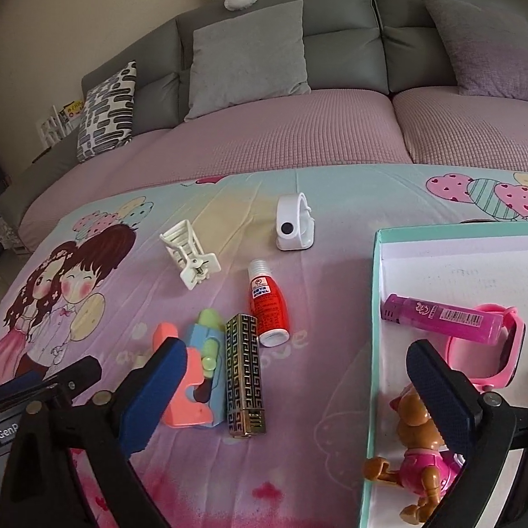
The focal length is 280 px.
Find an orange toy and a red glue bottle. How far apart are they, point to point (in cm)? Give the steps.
Orange toy: at (182, 412), depth ≈ 13.7 cm
Red glue bottle: at (267, 303), depth ≈ 19.4 cm
Difference in the image plane ≈ 7.6 cm
Depth difference = 19.4 - 13.7 = 5.7 cm
Straight-line distance = √(difference in the image plane² + depth difference²) = √(7.6² + 5.7²) = 9.5 cm
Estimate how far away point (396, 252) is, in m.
0.207
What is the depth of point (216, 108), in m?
0.721
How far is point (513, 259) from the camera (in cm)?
17.6
